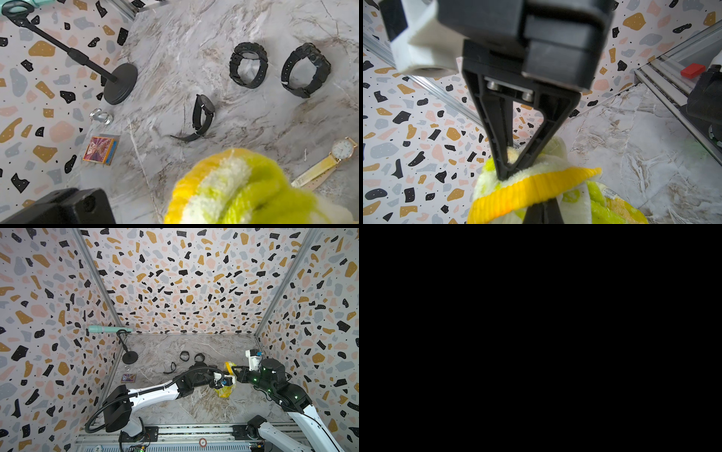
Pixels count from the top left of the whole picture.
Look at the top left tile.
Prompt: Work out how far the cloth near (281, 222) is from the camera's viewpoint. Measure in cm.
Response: The cloth near (281, 222) sits about 8.5 cm away.

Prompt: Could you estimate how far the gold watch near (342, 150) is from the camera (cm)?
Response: Looks like 35.5 cm.

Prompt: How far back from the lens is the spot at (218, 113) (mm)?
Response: 553 mm, roughly.

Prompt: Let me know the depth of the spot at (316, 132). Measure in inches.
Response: 15.7 in or so.

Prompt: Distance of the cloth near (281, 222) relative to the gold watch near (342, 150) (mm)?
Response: approx 332 mm

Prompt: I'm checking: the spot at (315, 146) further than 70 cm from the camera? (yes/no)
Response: No

